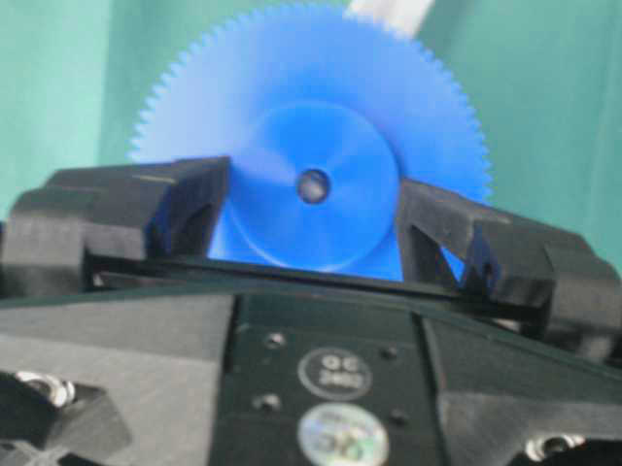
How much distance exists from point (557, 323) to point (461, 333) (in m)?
0.03

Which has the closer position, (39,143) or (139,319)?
(139,319)

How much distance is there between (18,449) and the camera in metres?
0.10

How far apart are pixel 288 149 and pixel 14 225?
0.267 feet

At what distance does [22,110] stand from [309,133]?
0.17m

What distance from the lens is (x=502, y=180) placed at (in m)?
0.31

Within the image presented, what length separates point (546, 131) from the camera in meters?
0.30

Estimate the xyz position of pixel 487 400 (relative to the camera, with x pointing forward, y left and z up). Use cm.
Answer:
(8.3, -2.4, -2.1)

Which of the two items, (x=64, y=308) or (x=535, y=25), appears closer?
(x=64, y=308)

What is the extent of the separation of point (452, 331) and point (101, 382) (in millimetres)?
51

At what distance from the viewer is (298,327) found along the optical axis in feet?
0.30

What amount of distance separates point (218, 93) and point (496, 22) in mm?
175

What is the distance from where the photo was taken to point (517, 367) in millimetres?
89

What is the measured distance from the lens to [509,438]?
8.4 centimetres

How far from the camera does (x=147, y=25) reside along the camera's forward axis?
0.906 feet

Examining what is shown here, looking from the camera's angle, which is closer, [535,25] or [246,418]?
[246,418]

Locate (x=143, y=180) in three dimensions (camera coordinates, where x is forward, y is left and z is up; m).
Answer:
(0.133, 0.035, 0.013)

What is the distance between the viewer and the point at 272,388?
3.13 inches

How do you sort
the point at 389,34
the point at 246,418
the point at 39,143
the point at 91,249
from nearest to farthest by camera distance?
1. the point at 246,418
2. the point at 91,249
3. the point at 389,34
4. the point at 39,143

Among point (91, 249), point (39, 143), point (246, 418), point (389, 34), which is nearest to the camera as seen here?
point (246, 418)

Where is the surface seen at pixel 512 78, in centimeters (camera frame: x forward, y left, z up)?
(29.8, -9.7, 7.7)

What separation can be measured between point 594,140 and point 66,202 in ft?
0.88

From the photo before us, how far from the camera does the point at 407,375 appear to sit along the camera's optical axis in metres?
0.08
